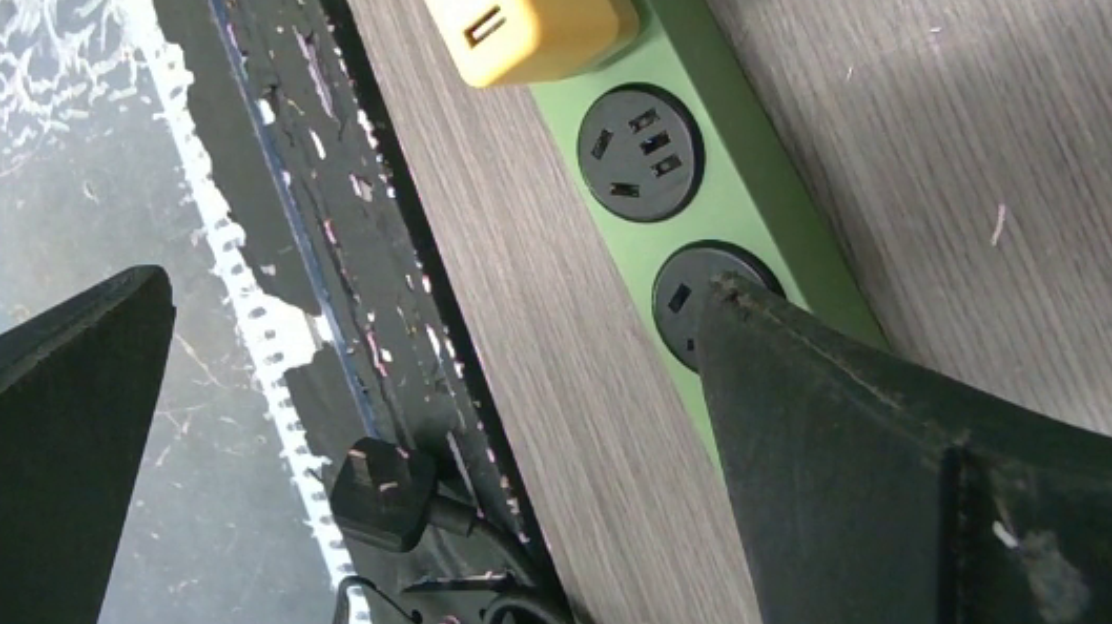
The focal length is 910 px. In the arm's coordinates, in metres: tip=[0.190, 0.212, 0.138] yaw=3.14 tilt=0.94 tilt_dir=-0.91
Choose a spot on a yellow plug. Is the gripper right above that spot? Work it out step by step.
Yellow plug: pixel (532, 11)
Where the gripper would land: (693, 194)
Gap right in the image ~ -0.018 m
Gap up in the image ~ 0.045 m
Image right, in the arm's axes = (cos(yaw), sin(yaw)) = (cos(3.14), sin(3.14)) = (-1.000, 0.002)
Image up, in the arm's axes = (-sin(yaw), cos(yaw)) = (-0.002, -1.000)
Move = gap right * image right + gap up * image up = -0.018 * (-1.000, 0.002) + 0.045 * (-0.002, -1.000) = (0.018, -0.045) m
New position = tip + move = (0.190, 0.212) + (0.018, -0.045) = (0.208, 0.167) m
Distance to move = sqrt(0.018**2 + (-0.045)**2) = 0.048 m
Lined up (within 0.02 m)? 0.048 >= 0.02, so no
